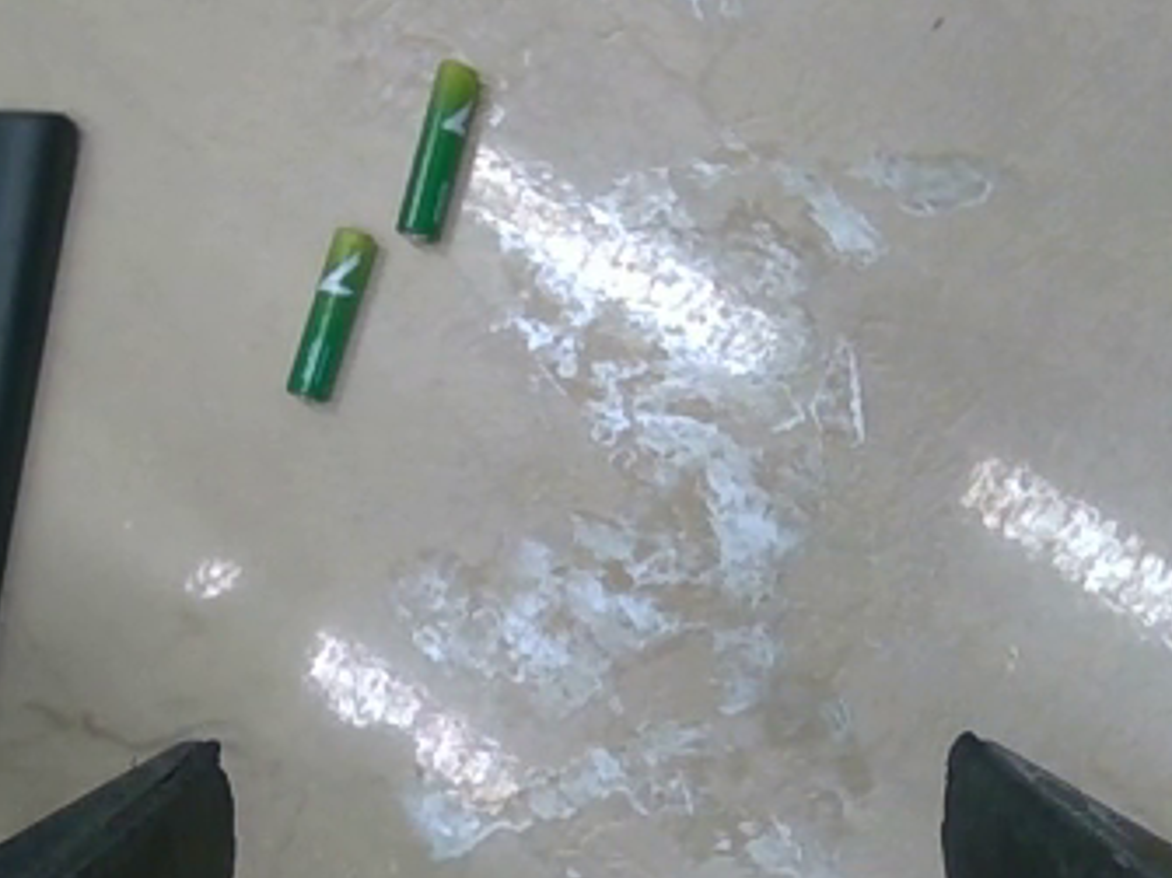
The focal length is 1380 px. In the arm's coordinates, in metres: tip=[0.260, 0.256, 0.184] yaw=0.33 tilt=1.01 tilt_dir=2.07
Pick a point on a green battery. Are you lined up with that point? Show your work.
Green battery: at (453, 96)
Spot straight below the gripper: (789, 766)
Offset right in the picture: about -0.077 m
Offset up in the picture: about 0.163 m
Picture right, in the arm's axes = (cos(yaw), sin(yaw)) = (cos(0.33), sin(0.33)) = (0.946, 0.324)
Picture up, in the arm's axes = (-sin(yaw), cos(yaw)) = (-0.324, 0.946)
Move = offset right * picture right + offset up * picture up = -0.077 * (0.946, 0.324) + 0.163 * (-0.324, 0.946) = (-0.126, 0.129) m
Goal = tip + move = (0.260, 0.256) + (-0.126, 0.129) = (0.134, 0.385) m
Distance to move = sqrt((-0.126)^2 + 0.129^2) = 0.180 m
Lined up (within 0.02 m)? 0.180 >= 0.02, so no
